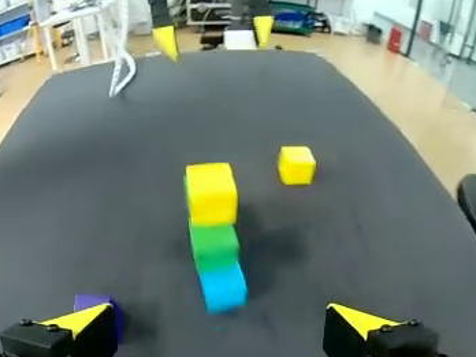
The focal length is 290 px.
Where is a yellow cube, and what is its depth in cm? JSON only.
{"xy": [211, 186], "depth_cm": 18.7}
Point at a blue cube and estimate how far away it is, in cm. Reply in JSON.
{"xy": [223, 285], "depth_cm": 20.5}
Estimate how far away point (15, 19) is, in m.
2.615
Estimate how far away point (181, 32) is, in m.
3.283
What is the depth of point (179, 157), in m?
0.344
